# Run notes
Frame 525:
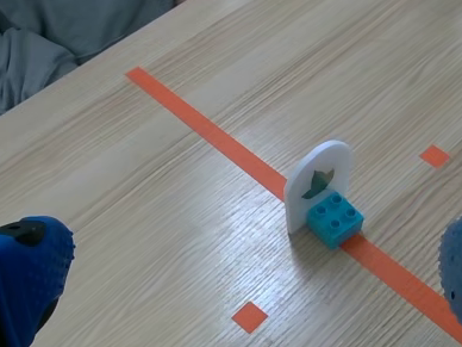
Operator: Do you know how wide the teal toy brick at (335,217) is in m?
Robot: about 0.036 m
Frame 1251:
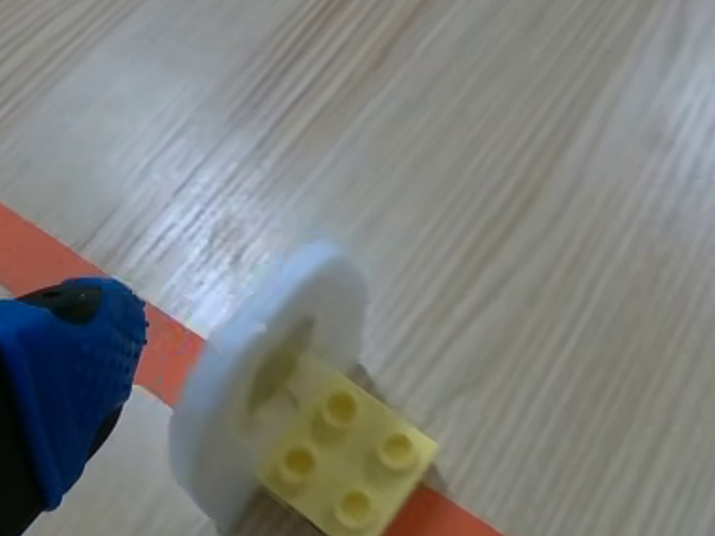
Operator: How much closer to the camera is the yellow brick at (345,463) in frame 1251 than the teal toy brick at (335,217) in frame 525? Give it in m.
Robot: 0.190 m
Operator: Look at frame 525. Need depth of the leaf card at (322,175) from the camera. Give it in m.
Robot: about 0.349 m
